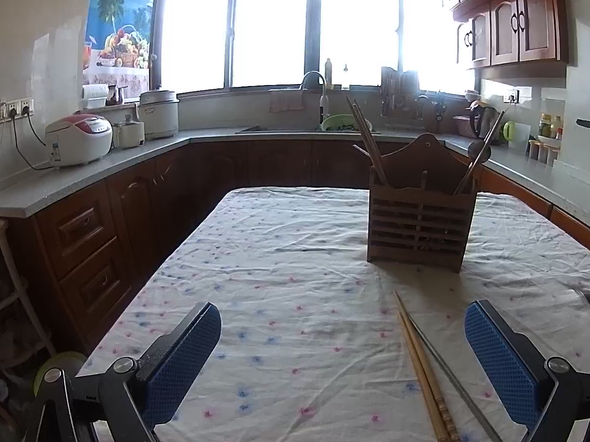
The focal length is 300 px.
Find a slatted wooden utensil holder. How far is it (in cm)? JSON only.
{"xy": [417, 219], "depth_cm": 40.0}
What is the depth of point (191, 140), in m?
1.50
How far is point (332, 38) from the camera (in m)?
1.98
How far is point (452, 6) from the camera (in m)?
1.52
